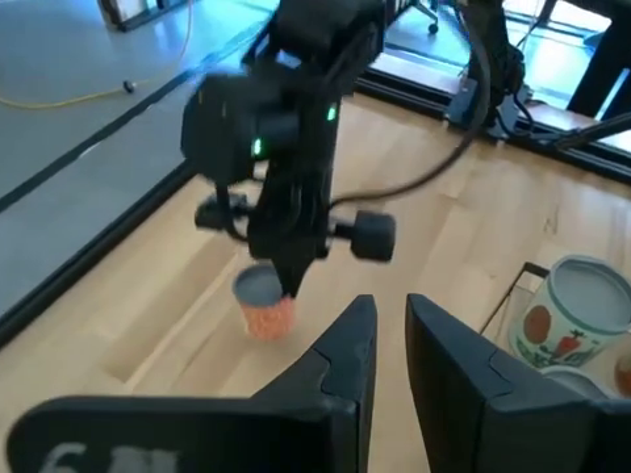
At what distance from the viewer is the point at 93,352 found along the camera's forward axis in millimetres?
500

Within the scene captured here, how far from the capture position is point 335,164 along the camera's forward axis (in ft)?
2.356

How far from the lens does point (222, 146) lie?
294 millimetres

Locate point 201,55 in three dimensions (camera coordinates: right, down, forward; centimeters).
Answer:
(-68.0, -108.8, 261.5)

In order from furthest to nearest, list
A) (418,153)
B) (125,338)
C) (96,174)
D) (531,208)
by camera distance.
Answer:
(96,174), (418,153), (531,208), (125,338)

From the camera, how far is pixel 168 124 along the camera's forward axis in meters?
2.149

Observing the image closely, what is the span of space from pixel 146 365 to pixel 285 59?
0.366 m

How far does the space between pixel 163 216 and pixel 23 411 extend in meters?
0.288

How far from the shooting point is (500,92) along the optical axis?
0.708m

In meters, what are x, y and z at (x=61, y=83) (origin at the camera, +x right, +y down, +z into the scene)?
(-1.348, -0.815, 2.355)

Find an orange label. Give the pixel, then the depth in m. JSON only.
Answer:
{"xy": [267, 305], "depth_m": 0.448}

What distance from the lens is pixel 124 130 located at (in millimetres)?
2106

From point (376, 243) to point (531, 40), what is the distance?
11.428 ft

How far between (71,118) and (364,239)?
2.239m

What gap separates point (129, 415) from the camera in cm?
3.6

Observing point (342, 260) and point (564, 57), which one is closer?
point (342, 260)

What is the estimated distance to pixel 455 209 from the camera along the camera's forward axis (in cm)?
65.9

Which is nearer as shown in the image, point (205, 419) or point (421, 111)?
point (205, 419)
